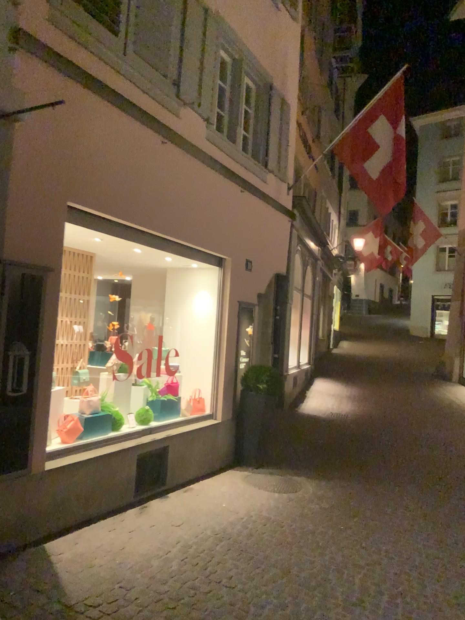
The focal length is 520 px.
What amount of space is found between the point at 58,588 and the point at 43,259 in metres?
2.27

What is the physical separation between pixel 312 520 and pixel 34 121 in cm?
428

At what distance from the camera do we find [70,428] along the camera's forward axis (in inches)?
186

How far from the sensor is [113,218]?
4629 millimetres

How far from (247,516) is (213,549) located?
31.5 inches

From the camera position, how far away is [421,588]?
13.4ft

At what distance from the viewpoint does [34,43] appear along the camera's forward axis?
12.4 feet

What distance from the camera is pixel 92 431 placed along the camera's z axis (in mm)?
4961

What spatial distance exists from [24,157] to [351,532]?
4295mm

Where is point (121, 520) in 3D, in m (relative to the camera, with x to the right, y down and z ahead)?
(-0.97, 1.90, 4.53)

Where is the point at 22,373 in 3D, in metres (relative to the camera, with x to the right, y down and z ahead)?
(-1.53, 0.51, 3.77)

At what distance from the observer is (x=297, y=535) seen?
4.66 meters

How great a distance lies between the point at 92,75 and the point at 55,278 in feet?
5.89

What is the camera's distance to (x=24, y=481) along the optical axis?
381 centimetres

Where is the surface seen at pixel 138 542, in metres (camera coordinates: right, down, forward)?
(-0.75, 1.92, 4.14)

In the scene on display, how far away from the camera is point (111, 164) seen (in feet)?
15.2

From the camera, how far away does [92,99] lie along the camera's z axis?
14.5 feet
